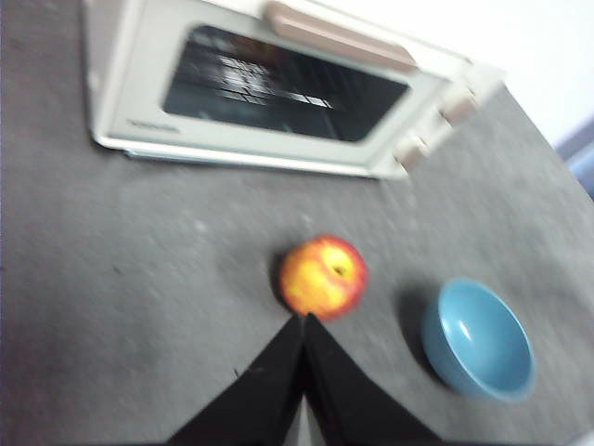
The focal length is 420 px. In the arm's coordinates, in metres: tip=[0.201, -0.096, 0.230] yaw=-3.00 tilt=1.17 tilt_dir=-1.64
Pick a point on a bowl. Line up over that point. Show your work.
Bowl: at (477, 347)
Going straight down, the gripper lands: below the picture
Offset right in the picture ≈ 0.316 m
Offset up in the picture ≈ 0.161 m
Picture right, in the arm's axes = (cos(yaw), sin(yaw)) = (cos(-3.00), sin(-3.00)) = (-0.990, -0.141)
Picture up, in the arm's axes = (-sin(yaw), cos(yaw)) = (0.141, -0.990)
Move = offset right × picture right + offset up × picture up = 0.316 × (-0.990, -0.141) + 0.161 × (0.141, -0.990) = (-0.290, -0.204) m
Target = tip + move = (0.201, -0.096) + (-0.290, -0.204) = (-0.089, -0.300) m
Distance to move = √((-0.290)² + (-0.204)²) = 0.355 m
Lined up already (within 0.02 m)? 0.355 ≥ 0.02, so no
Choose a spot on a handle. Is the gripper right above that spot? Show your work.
Handle: at (291, 23)
Going straight down, the gripper lands: below the picture
Offset right in the picture ≈ -0.004 m
Offset up in the picture ≈ 0.243 m
Picture right, in the arm's axes = (cos(yaw), sin(yaw)) = (cos(-3.00), sin(-3.00)) = (-0.990, -0.141)
Picture up, in the arm's axes = (-sin(yaw), cos(yaw)) = (0.141, -0.990)
Move = offset right × picture right + offset up × picture up = -0.004 × (-0.990, -0.141) + 0.243 × (0.141, -0.990) = (0.038, -0.240) m
Target = tip + move = (0.201, -0.096) + (0.038, -0.240) = (0.239, -0.336) m
Distance to move = √(0.038² + (-0.240)²) = 0.243 m
Lined up (within 0.02 m)? 0.243 ≥ 0.02, so no
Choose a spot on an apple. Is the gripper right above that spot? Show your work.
Apple: at (325, 269)
Going straight down, the gripper lands: below the picture
Offset right in the picture ≈ 0.094 m
Offset up in the picture ≈ 0.154 m
Picture right, in the arm's axes = (cos(yaw), sin(yaw)) = (cos(-3.00), sin(-3.00)) = (-0.990, -0.141)
Picture up, in the arm's axes = (-sin(yaw), cos(yaw)) = (0.141, -0.990)
Move = offset right × picture right + offset up × picture up = 0.094 × (-0.990, -0.141) + 0.154 × (0.141, -0.990) = (-0.071, -0.166) m
Target = tip + move = (0.201, -0.096) + (-0.071, -0.166) = (0.130, -0.262) m
Distance to move = √((-0.071)² + (-0.166)²) = 0.181 m
Lined up (within 0.02 m)? 0.181 ≥ 0.02, so no
